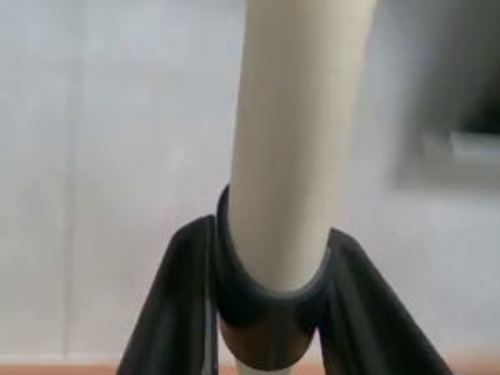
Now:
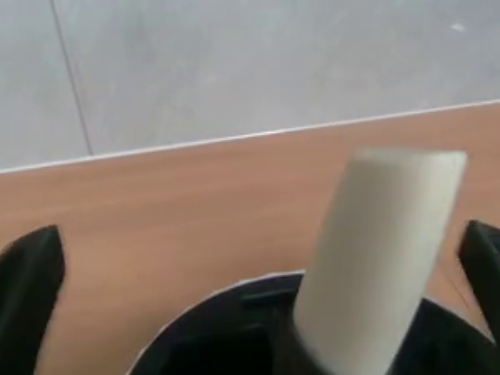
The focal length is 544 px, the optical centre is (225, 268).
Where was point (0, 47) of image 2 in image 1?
[8, 261]
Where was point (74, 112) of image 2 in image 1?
[52, 314]
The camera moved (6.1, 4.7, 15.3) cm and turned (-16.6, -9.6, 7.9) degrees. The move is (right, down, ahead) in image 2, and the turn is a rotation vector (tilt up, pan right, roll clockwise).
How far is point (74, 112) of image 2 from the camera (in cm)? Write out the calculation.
In image 1: (52, 314)
Lens distortion: small
Corrected for the turn = (52, 314) rotated by (16.6, 9.6, -7.9) degrees = (144, 173)
Shift in x = 144 − 74 = 70 px
Pixels from centre = 144 − 225 = -81 px
Depth = (focal length × move right − pixels from centre × move ahead) / shift = (544 × 6.1 − (-81) × 15.3) / 70 = (3318.4 − (-1239.3)) / 70 = 4557.7 / 70 = 65.1 cm
